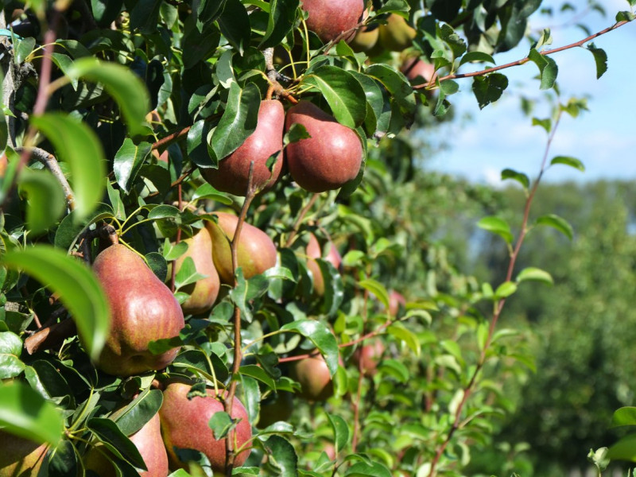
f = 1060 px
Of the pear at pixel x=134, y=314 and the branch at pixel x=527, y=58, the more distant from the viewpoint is the branch.
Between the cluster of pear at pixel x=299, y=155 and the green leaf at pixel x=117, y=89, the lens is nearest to the green leaf.
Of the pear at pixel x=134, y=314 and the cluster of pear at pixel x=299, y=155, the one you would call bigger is the cluster of pear.
